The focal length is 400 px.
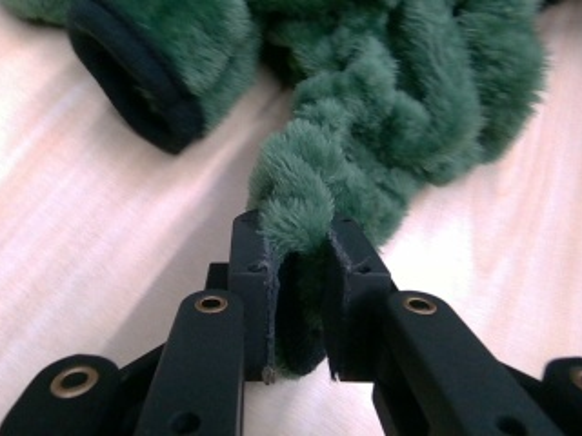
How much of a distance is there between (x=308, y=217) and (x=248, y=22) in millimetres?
73

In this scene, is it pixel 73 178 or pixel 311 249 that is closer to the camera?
pixel 311 249

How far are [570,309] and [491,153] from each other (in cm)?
6.4

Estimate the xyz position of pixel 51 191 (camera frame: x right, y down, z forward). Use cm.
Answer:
(-7.5, -0.8, 11.7)

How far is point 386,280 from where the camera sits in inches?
3.02

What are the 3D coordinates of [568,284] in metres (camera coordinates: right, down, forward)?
(0.105, 0.025, 0.159)

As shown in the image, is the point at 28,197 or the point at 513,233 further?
the point at 513,233

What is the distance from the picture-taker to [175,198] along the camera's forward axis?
12.8 cm

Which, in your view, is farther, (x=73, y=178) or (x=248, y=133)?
(x=248, y=133)

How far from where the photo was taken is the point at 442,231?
153mm

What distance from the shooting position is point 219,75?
123mm

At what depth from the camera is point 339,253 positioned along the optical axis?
0.082 meters

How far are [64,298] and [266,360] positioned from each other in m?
0.066

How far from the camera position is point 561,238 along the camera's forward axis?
168mm

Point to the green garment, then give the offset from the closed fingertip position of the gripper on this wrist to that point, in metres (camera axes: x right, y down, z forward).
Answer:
[344, 128], offset (0.015, -0.032, -0.006)

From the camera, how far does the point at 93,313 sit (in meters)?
0.107

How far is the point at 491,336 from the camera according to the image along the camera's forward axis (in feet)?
0.460

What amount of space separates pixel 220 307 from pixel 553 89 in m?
0.221
